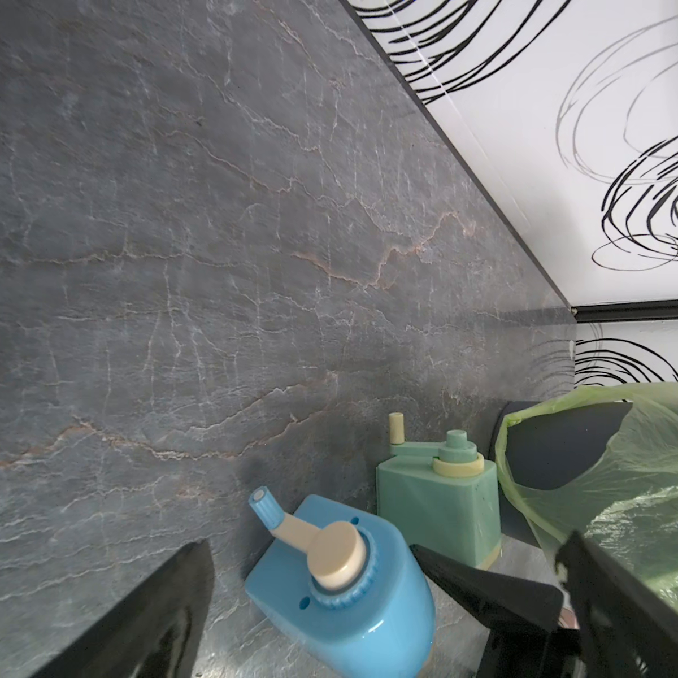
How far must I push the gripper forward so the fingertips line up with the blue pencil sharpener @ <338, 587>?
approximately 3.8cm

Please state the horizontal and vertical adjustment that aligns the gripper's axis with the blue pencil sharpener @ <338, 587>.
left: 2.0cm and down: 7.2cm

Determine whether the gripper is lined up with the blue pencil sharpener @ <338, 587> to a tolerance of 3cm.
no

